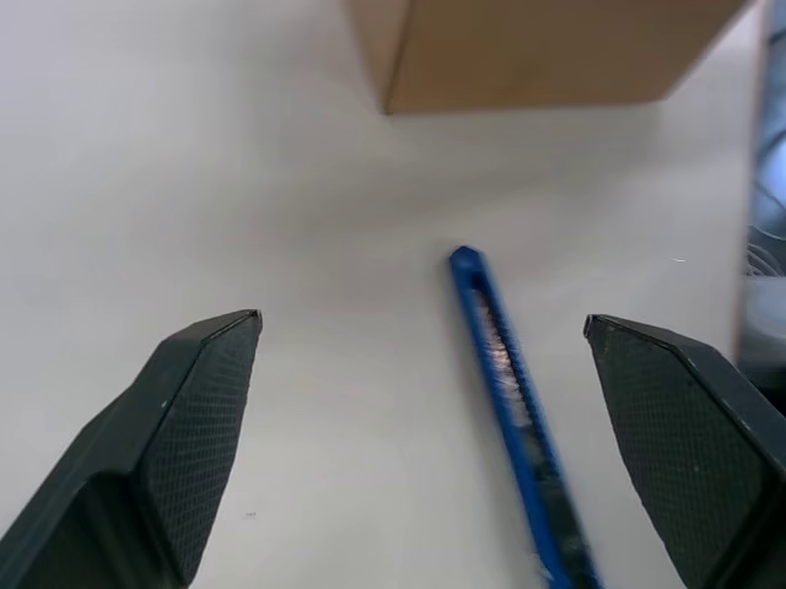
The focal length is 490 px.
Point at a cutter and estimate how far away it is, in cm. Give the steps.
Pixel: (510, 393)
Endpoints: (499, 429), (542, 414)
Span in the image = sqrt((542 - 499)^2 + (429 - 414)^2) = 46 px
Physical span ≈ 1.4 cm
Distance = focal length * physical span / span in the image = 490 * 1.4 / 46 = 14.9 cm
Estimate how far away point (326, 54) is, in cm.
19.5
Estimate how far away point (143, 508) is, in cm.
5.8
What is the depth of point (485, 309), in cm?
15.8
